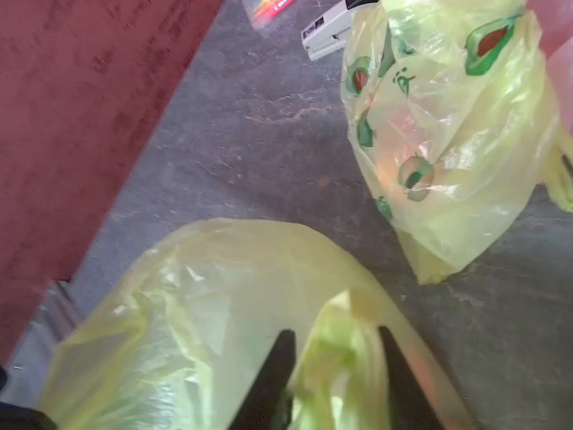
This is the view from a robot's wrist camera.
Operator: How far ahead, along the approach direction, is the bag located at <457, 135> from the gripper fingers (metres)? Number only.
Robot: 0.122
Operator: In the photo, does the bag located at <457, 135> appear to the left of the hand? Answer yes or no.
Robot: no
